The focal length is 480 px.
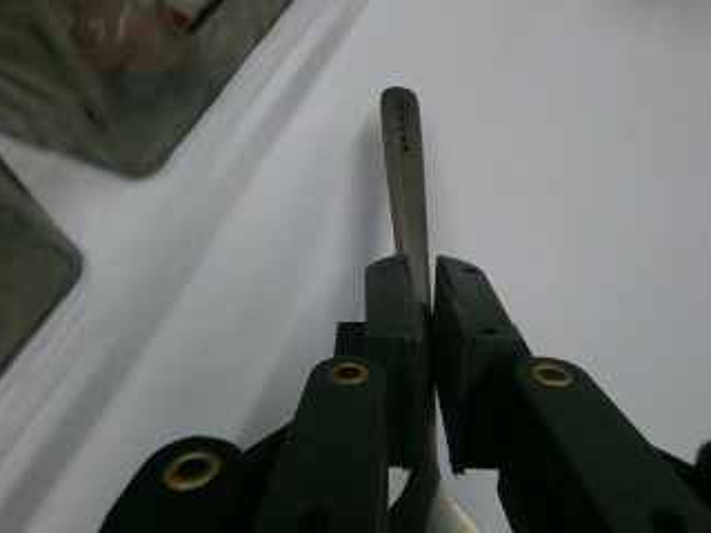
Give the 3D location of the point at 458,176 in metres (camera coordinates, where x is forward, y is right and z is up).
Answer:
(0.177, 0.038, 0.033)

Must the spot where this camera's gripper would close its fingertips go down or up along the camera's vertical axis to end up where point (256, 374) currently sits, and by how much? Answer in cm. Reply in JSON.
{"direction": "down", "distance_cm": 2.3}

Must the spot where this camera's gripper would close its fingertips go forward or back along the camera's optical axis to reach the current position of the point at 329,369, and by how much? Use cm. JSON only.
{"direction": "back", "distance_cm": 4.3}

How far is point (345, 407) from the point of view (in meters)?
0.062

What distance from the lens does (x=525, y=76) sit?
0.205m

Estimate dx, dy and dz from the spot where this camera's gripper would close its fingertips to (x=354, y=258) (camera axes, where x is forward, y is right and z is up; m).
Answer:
(0.046, -0.015, 0.010)

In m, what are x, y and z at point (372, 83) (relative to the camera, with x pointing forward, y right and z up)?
(0.200, 0.007, 0.076)

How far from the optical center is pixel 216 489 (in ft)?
0.172

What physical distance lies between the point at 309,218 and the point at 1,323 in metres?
0.091

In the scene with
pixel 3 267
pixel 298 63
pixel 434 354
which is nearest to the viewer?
pixel 434 354

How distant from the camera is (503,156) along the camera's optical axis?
182mm

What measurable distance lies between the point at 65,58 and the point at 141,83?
0.96 inches

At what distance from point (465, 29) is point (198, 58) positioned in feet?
0.398

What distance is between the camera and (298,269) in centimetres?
15.7

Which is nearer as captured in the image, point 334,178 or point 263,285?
point 263,285

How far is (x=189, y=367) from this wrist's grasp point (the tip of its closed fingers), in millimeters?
71

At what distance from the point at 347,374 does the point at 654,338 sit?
0.121 m

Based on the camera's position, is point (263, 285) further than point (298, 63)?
No

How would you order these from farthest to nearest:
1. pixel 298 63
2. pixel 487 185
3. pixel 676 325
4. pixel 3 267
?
pixel 298 63 → pixel 487 185 → pixel 676 325 → pixel 3 267

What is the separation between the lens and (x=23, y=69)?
138 millimetres

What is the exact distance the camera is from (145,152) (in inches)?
6.46

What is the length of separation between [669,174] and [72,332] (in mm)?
214

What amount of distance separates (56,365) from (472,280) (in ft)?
0.397

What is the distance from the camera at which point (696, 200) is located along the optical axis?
6.80 inches

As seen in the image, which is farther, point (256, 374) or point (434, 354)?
point (256, 374)

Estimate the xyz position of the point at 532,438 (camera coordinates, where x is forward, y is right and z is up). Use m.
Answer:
(0.061, 0.023, -0.022)

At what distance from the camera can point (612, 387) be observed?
0.453 feet
